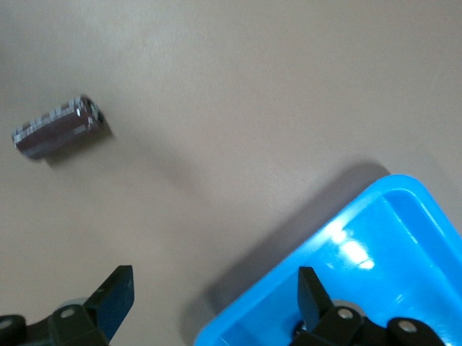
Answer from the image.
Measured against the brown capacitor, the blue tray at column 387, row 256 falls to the right in the image.
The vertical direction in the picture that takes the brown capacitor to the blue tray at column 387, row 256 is down.
